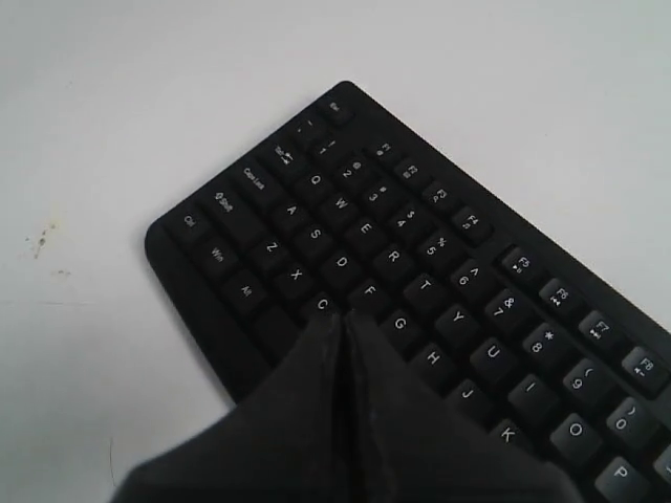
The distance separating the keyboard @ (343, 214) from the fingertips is 0.13 m.
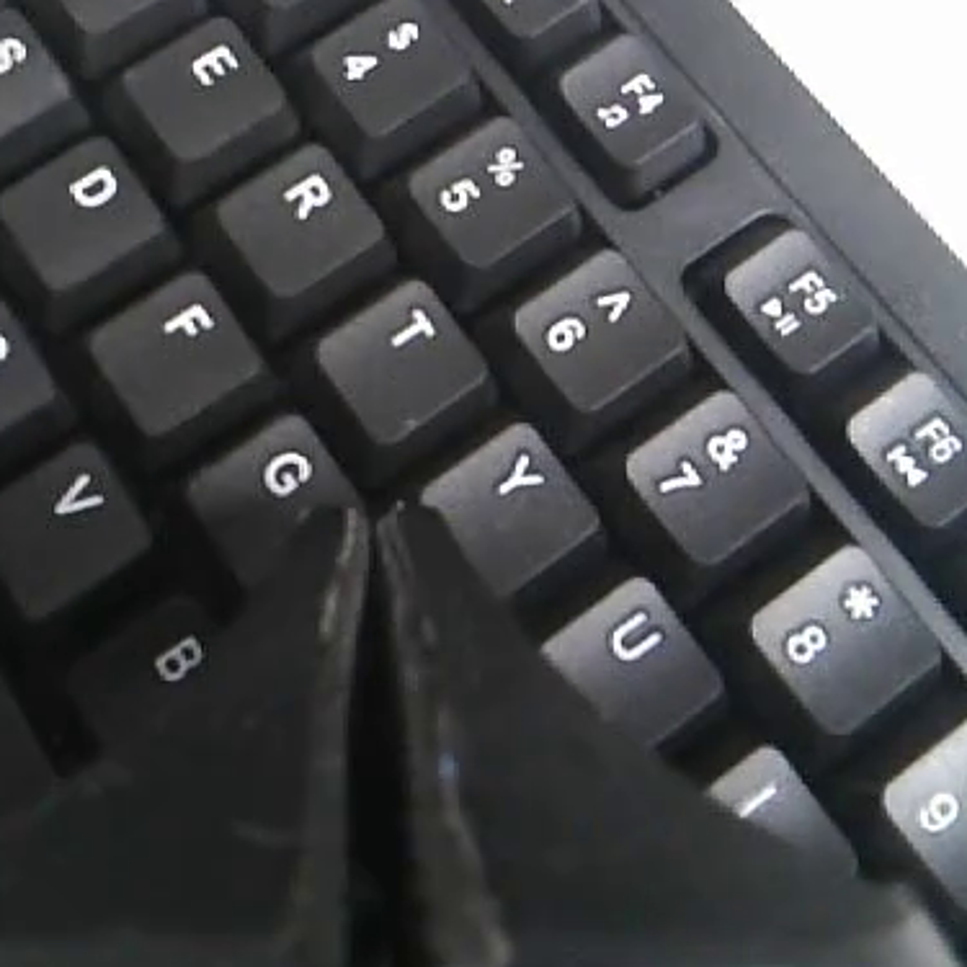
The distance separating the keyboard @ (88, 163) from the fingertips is 0.06 m.
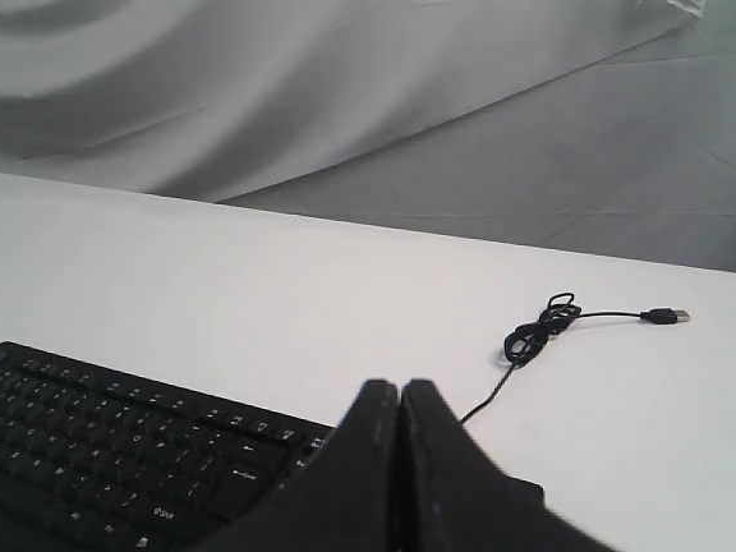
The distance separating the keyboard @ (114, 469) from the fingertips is 0.31 m.
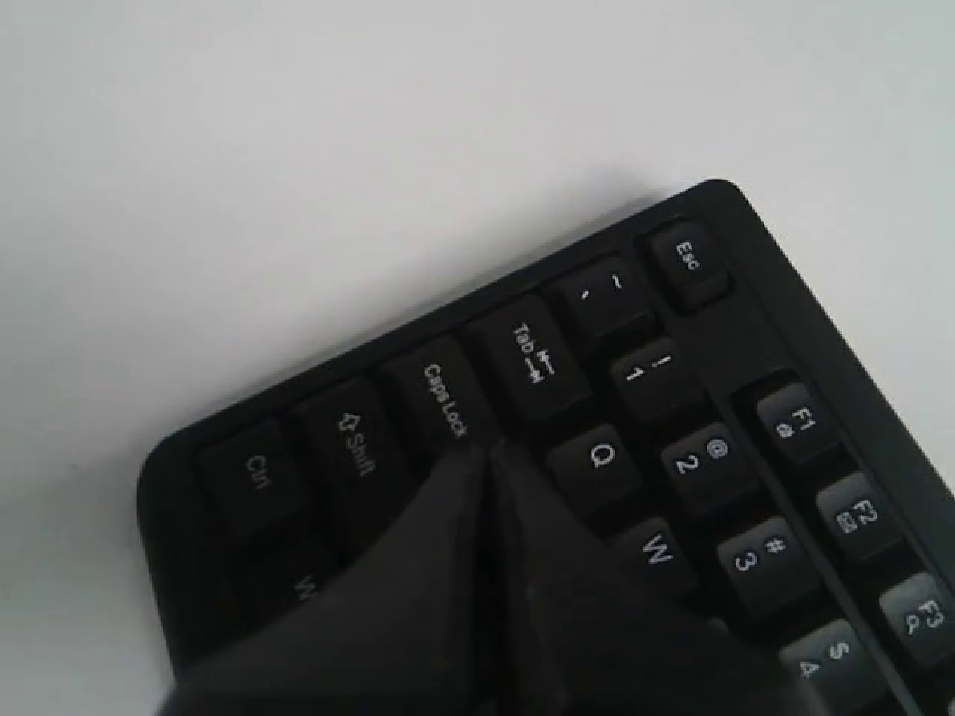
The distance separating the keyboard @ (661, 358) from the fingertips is 0.05 m.
